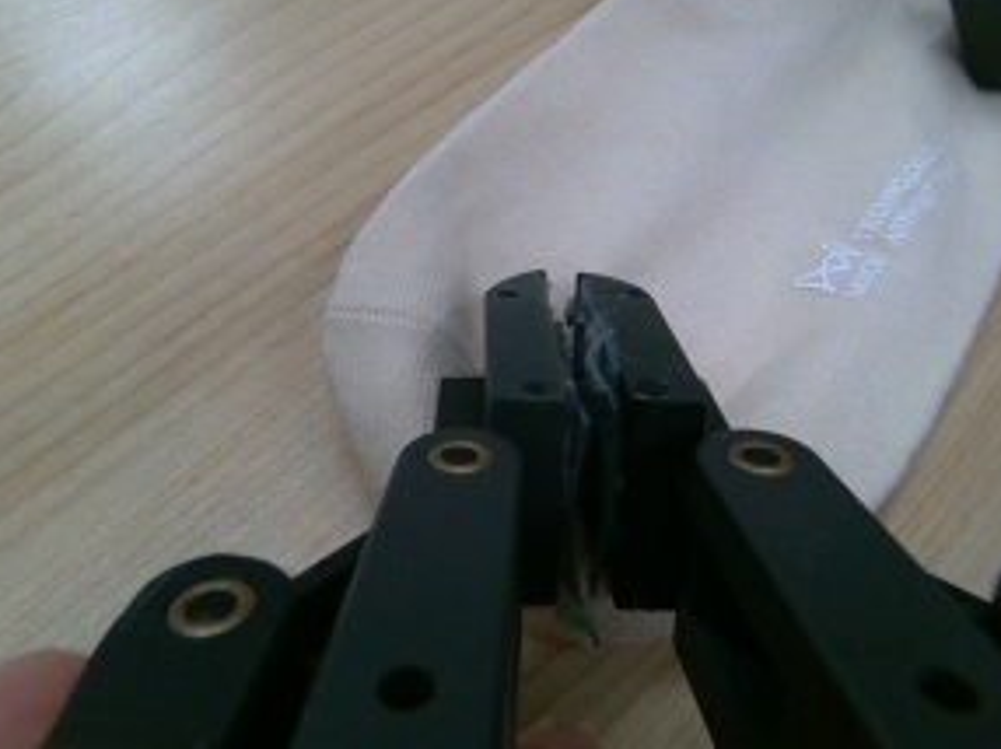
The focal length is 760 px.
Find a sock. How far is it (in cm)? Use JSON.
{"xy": [722, 173], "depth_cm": 13.7}
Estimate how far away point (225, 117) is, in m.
0.143
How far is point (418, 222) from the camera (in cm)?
10.3
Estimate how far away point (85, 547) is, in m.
0.102
